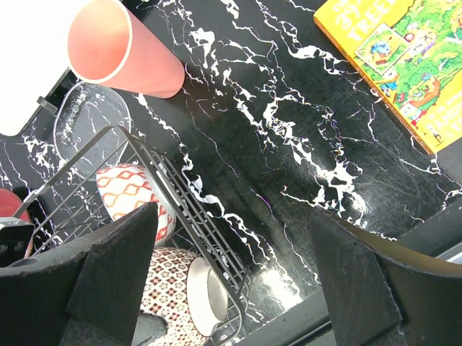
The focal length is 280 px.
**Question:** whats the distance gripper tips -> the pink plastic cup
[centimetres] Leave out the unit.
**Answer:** 30.0

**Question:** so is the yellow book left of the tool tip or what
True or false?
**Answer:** false

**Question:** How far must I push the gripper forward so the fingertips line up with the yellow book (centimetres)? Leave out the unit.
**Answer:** 20.4

